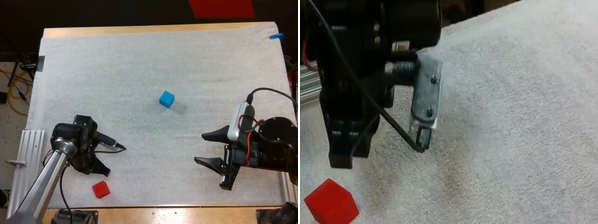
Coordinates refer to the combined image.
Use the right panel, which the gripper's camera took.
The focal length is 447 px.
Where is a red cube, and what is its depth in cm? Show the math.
Position in the image: (331, 206)
Edge pixels: (316, 188), (348, 223)
Size in the image = sqrt((348 - 316)^2 + (223 - 188)^2) = 47 px
Real size ≈ 5.4 cm
Depth = focal length * real size / size in the image = 447 * 5.4 / 47 = 51.4 cm
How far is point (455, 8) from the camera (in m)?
2.162
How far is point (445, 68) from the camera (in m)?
0.671
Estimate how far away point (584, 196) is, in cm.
49.6
